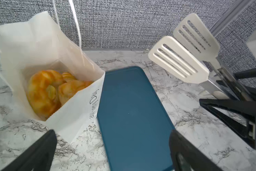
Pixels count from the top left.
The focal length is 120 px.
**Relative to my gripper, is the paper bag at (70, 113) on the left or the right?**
Left!

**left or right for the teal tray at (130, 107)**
Right.

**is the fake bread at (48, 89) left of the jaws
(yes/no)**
yes

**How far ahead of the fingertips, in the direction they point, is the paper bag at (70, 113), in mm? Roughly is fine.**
83 millimeters in the pointing direction.

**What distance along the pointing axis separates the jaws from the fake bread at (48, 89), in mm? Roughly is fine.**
Approx. 151 millimeters.

